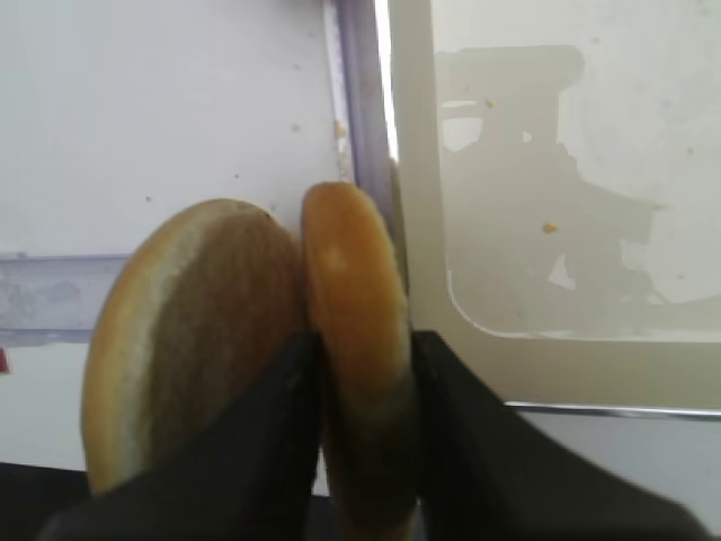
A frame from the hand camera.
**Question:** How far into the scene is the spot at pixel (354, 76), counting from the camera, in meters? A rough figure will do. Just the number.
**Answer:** 0.17

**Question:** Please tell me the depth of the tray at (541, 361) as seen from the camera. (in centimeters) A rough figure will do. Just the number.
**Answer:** 17

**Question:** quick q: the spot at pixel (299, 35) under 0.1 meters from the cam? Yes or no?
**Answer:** no

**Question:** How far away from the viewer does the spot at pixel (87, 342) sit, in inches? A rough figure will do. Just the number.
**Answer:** 9

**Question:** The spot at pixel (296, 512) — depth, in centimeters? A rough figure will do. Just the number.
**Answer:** 9

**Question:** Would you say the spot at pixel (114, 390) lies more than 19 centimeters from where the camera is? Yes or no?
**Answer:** no

